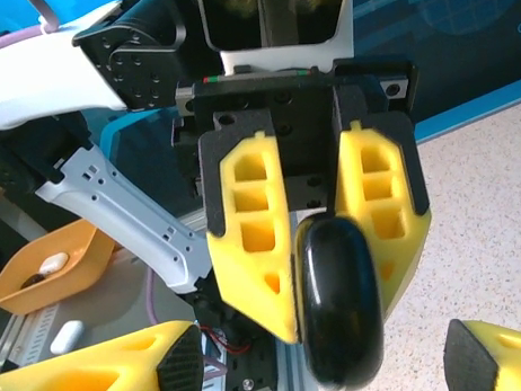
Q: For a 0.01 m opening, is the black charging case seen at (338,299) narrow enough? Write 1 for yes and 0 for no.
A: 0
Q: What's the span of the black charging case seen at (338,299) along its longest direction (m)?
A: 0.047 m
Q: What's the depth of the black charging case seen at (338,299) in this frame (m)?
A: 0.109 m
